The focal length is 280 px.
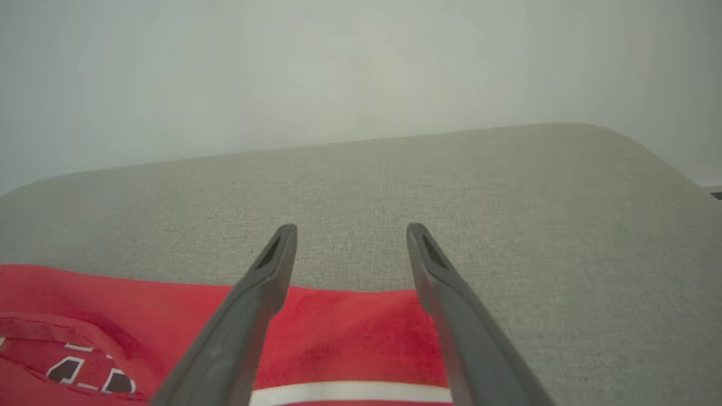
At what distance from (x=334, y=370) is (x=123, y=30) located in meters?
0.626

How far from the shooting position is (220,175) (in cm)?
35.9

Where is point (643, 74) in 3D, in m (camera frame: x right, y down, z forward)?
(0.509, -0.228, 0.471)

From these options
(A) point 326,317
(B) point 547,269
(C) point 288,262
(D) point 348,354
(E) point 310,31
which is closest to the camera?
(C) point 288,262

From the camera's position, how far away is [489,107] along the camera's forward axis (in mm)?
521

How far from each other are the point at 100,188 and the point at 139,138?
0.840ft

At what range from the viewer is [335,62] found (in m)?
0.479

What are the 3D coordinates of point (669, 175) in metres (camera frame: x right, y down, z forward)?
(0.338, -0.028, 0.287)

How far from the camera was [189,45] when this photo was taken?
46.6 cm

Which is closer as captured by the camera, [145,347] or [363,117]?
[145,347]

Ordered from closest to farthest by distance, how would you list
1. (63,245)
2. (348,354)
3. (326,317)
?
(348,354), (326,317), (63,245)

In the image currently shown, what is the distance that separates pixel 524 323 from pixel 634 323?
0.071 metres

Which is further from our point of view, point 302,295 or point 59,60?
point 59,60

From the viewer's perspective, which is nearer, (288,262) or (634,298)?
(288,262)

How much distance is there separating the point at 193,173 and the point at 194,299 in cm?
22.8

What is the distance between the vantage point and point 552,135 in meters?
0.367

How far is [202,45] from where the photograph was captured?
18.32 inches

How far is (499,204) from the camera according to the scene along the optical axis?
0.848 ft

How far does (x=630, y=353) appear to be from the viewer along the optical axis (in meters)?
0.157

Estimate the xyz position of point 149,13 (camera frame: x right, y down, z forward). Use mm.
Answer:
(-348, -309, 436)

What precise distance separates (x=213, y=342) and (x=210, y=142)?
24.21 inches

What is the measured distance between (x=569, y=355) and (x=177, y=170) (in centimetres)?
46.9

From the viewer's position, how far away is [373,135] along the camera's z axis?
22.08 inches
